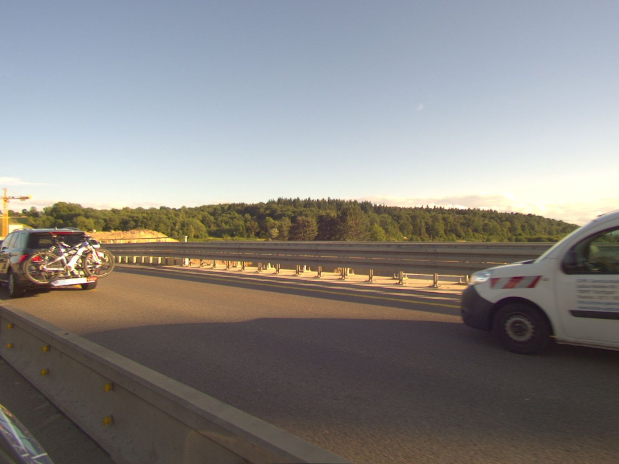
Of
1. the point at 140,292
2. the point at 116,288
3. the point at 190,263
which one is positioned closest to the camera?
the point at 116,288

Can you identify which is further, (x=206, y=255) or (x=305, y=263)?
(x=206, y=255)

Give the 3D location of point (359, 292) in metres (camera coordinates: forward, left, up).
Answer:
(9.95, -1.30, -1.51)

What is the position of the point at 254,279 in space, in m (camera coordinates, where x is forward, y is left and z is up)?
(13.35, 1.90, -1.59)

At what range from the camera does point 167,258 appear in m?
18.7

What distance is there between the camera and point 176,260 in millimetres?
19870

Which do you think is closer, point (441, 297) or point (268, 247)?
point (441, 297)

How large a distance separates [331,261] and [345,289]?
1577mm

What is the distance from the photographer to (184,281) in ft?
42.4

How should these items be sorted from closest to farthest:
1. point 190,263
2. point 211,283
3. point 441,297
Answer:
1. point 441,297
2. point 211,283
3. point 190,263

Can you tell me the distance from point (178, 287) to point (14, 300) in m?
3.83

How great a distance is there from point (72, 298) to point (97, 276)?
6.51 ft

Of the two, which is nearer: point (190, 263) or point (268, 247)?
point (268, 247)

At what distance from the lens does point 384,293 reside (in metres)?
9.76

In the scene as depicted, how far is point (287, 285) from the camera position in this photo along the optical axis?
1159 centimetres

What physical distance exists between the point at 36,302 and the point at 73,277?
1.31 meters

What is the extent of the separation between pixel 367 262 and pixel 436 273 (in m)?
2.05

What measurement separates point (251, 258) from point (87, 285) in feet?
22.9

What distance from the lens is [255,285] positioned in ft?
38.4

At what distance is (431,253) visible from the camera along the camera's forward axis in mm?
9780

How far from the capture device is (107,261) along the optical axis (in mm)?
8893

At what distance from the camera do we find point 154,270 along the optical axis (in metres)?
18.3

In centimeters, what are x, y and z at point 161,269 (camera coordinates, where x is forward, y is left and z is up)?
(1801, 685, -169)
